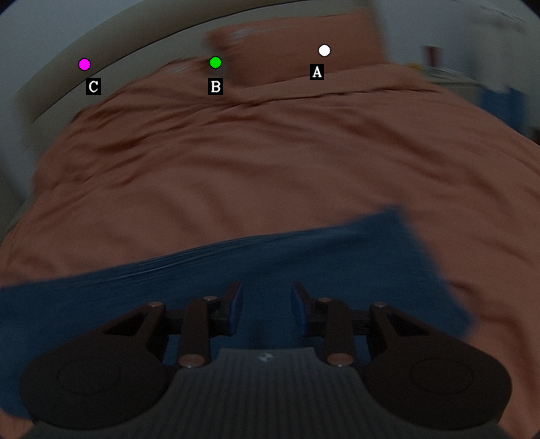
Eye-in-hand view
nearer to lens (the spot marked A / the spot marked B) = spot marked A
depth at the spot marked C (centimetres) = 73.7
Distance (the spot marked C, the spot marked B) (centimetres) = 64.2
